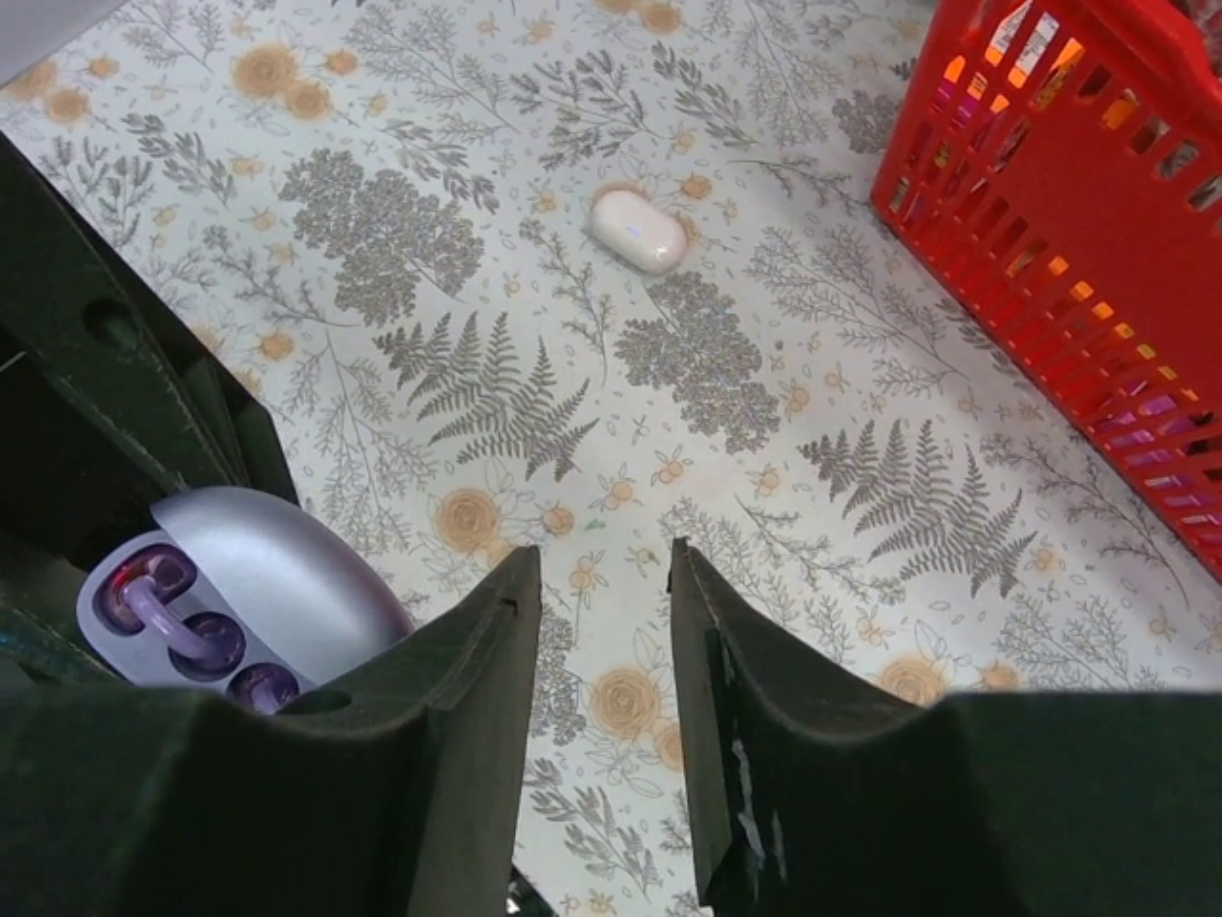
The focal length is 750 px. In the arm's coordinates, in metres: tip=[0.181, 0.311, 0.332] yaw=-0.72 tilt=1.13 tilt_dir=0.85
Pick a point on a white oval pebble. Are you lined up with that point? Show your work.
White oval pebble: at (640, 228)
Where the gripper would land if lowered straight down: (613, 629)
Offset right in the picture ≈ 0.019 m
Offset up in the picture ≈ 0.255 m
Picture right, in the arm's axes = (cos(yaw), sin(yaw)) = (cos(-0.72), sin(-0.72)) = (0.752, -0.659)
Picture up, in the arm's axes = (-sin(yaw), cos(yaw)) = (0.659, 0.752)
Move = offset right × picture right + offset up × picture up = 0.019 × (0.752, -0.659) + 0.255 × (0.659, 0.752) = (0.182, 0.179) m
Goal = tip + move = (0.181, 0.311) + (0.182, 0.179) = (0.363, 0.490) m
Distance to move = √(0.182² + 0.179²) = 0.255 m
Lined up (within 0.02 m)? 0.255 ≥ 0.02, so no
